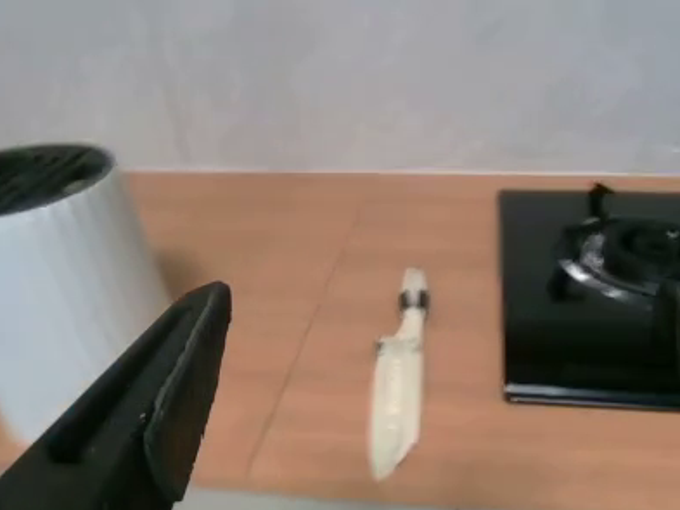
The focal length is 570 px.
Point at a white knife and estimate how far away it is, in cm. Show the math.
Position in the image: (397, 381)
Edges: (375, 372), (423, 376)
Size in the image = sqrt((423 - 375)^2 + (376 - 372)^2) = 48 px
Physical size: about 4.3 cm
Depth = focal length * physical size / size in the image = 570 * 4.3 / 48 = 51.1 cm
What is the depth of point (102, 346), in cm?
43.3
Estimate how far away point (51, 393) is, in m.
0.434
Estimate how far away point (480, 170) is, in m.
0.910
